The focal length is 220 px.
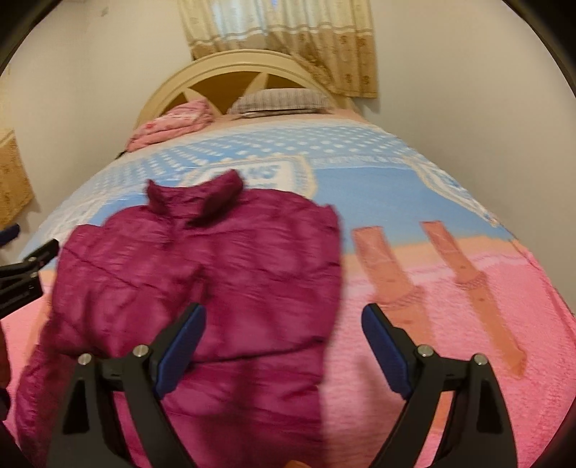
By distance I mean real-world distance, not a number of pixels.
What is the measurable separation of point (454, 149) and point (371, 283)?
1.543 meters

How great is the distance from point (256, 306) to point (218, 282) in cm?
5.3

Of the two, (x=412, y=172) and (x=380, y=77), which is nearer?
(x=412, y=172)

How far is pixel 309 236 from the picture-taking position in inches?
9.46

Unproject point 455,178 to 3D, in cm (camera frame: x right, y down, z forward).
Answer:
(121.3, -46.9, 112.8)

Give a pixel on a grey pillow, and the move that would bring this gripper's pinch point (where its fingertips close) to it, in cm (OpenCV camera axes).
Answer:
(280, 99), offset (-0.6, -92.6, 99.8)

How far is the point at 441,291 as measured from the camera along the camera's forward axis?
0.199 meters

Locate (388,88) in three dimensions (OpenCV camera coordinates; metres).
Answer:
(0.841, -1.242, 1.255)

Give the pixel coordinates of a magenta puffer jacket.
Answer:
[198, 259]

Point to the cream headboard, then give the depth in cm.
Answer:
[172,82], 122.1 cm

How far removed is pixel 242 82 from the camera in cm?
127.2

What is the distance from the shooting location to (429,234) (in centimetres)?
27.5

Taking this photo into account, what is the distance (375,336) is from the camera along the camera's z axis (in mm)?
89

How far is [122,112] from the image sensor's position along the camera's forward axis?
1.327 meters

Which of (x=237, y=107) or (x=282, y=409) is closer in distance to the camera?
(x=282, y=409)

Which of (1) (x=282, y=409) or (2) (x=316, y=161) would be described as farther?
(2) (x=316, y=161)

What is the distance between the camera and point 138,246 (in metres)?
0.276

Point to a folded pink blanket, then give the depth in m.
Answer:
(169, 124), 1.083 m

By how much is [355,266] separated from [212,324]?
16.7 cm

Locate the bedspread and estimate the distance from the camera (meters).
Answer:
(432, 306), 0.187 meters

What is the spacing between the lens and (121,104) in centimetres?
127.6

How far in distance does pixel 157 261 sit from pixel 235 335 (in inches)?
6.53
